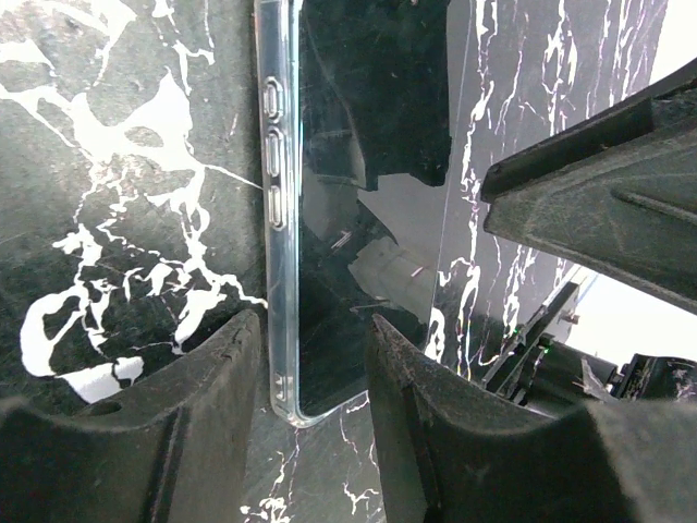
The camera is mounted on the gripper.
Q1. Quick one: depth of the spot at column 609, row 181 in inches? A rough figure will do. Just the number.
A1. 5

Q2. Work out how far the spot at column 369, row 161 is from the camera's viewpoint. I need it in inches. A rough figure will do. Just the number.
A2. 7

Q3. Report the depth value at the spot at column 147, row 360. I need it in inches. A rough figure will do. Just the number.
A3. 5

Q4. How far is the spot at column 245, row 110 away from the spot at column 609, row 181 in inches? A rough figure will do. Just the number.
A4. 4

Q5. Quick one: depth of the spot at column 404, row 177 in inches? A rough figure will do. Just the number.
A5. 7

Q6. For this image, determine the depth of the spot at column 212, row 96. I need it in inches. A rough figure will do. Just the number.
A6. 5

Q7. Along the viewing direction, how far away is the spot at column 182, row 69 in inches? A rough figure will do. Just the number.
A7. 4

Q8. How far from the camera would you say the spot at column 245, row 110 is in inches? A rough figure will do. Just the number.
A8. 5

